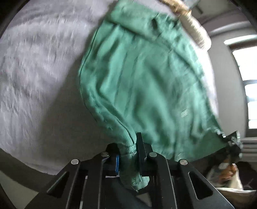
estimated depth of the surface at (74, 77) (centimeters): 14.6
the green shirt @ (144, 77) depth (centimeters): 19.3
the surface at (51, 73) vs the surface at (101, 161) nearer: surface at (101, 161)
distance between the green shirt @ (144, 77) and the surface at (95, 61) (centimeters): 10.1
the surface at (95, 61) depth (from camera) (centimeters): 14.8
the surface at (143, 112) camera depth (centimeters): 17.9
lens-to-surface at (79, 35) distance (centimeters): 14.7
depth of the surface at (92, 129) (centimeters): 16.4
